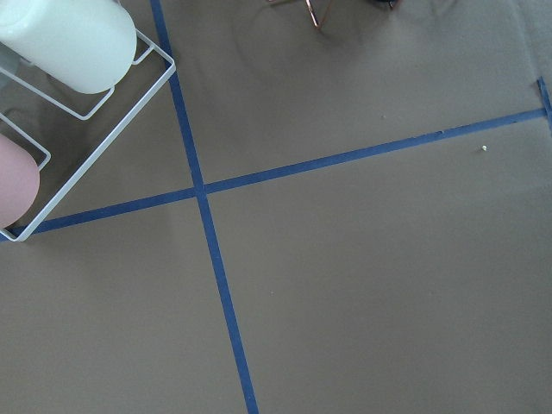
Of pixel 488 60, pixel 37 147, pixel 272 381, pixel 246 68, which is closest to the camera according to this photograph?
pixel 37 147

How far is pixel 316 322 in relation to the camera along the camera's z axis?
404 millimetres

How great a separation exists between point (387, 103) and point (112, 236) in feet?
1.041

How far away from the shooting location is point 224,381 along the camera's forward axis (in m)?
0.389

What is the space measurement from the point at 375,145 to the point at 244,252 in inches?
7.07

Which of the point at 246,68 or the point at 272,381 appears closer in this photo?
the point at 272,381

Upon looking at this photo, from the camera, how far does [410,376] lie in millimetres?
409

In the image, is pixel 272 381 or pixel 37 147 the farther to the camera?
pixel 272 381

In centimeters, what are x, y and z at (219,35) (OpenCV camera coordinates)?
(-6.0, -18.2, 42.2)

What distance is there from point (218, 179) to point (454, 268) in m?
0.266

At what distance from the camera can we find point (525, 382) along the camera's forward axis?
421mm

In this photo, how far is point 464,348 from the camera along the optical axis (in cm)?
41.8

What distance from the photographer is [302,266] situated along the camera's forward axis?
1.340 feet

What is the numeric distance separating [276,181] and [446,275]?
205mm

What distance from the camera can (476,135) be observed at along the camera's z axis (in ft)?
1.455

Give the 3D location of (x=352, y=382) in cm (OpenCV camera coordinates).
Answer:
(7.6, 17.4, 40.2)

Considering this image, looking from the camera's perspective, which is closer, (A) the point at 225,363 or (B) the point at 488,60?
(A) the point at 225,363

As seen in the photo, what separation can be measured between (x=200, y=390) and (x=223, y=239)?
5.76 inches

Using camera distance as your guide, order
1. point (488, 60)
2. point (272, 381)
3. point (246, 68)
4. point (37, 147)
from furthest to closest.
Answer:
point (488, 60) → point (246, 68) → point (272, 381) → point (37, 147)

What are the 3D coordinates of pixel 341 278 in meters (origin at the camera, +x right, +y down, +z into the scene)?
(0.067, 0.071, 0.412)

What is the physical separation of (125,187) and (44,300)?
0.130 m

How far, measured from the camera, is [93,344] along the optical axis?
0.378 m

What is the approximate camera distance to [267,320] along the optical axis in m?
0.399
